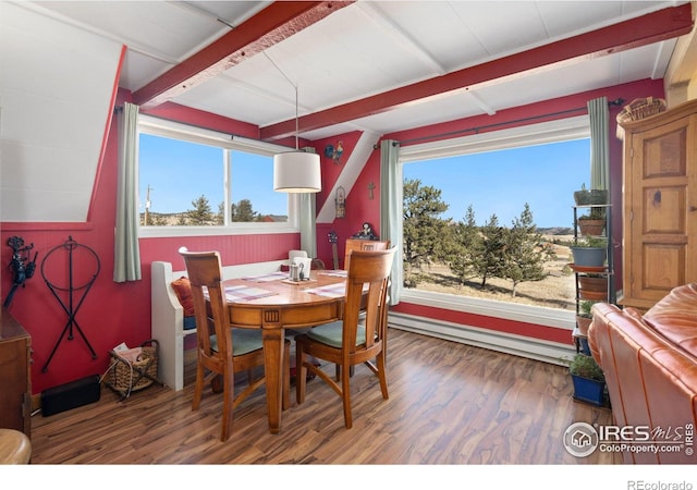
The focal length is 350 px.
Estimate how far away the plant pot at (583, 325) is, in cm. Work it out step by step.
Endpoints: (583, 315), (583, 336)
Actual size ≈ 14.7 cm
Size in pixels = 336 − 315 = 21 px
Distance from the camera = focal length × actual size / size in pixels = 350 × 14.7 / 21 = 245.0 cm
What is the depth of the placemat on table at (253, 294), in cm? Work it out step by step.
Endpoints: (225, 296), (276, 293)
Actual size ≈ 35.3 cm
Size in pixels = √((276 − 225)² + (296 − 293)²) = 51 px
Distance from the camera = focal length × actual size / size in pixels = 350 × 35.3 / 51 = 242.3 cm
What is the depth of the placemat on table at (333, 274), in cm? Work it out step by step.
Endpoints: (319, 272), (347, 274)
Actual size ≈ 25.7 cm
Size in pixels = √((347 − 319)² + (274 − 272)²) = 28 px
Distance from the camera = focal length × actual size / size in pixels = 350 × 25.7 / 28 = 321.2 cm
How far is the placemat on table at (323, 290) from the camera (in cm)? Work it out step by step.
Endpoints: (305, 292), (345, 284)
Actual size ≈ 28.3 cm
Size in pixels = √((345 − 305)² + (292 − 284)²) = 41 px
Distance from the camera = focal length × actual size / size in pixels = 350 × 28.3 / 41 = 241.6 cm
